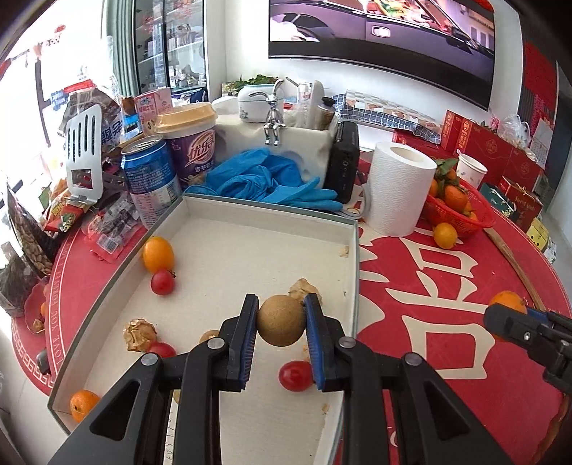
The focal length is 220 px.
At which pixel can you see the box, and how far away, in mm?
(270, 214), 245 mm

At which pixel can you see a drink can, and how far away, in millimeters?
[150, 178], 206 millimeters

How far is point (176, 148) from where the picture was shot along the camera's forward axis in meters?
0.233

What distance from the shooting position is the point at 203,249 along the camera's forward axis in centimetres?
23.2

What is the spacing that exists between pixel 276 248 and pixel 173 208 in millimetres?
132

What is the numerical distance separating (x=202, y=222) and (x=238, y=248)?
0.069 metres

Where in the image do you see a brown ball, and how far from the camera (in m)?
[281,319], 0.100 m

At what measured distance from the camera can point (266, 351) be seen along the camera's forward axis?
15.4cm

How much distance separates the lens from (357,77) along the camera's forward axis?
1397 mm

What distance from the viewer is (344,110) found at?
130.4 centimetres

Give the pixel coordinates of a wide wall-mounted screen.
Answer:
[379,30]

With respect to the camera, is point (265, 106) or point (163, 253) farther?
point (265, 106)

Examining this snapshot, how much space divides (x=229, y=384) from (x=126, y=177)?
241 millimetres

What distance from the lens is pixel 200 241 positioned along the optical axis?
24.0 centimetres

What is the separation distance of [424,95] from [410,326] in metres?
1.921

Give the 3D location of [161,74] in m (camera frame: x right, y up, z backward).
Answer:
(-1.204, 1.583, -1.519)

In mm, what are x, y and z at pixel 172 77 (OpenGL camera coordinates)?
(-1054, 1487, -1518)

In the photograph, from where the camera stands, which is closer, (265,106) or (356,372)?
(356,372)

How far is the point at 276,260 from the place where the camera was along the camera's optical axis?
0.737ft

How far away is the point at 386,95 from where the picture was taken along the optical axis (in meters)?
1.415

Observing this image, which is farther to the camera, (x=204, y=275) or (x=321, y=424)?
(x=204, y=275)
